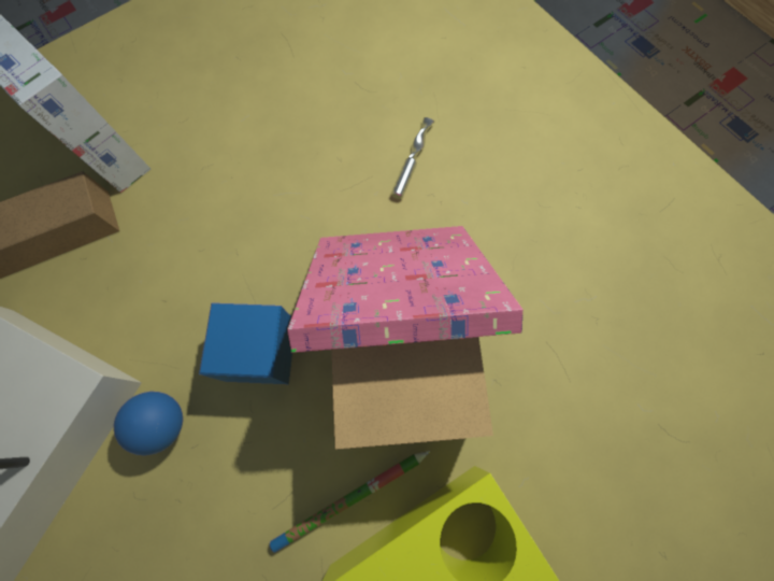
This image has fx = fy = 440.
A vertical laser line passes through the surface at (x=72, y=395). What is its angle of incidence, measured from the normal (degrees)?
0
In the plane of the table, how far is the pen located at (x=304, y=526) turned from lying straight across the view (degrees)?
30
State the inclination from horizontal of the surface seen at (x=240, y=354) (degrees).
0
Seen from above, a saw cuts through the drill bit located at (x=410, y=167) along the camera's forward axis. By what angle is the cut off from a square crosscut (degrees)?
69
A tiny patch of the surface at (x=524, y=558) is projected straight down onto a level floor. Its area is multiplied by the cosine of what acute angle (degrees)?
0
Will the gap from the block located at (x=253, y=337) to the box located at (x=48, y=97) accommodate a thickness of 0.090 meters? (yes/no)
Yes.
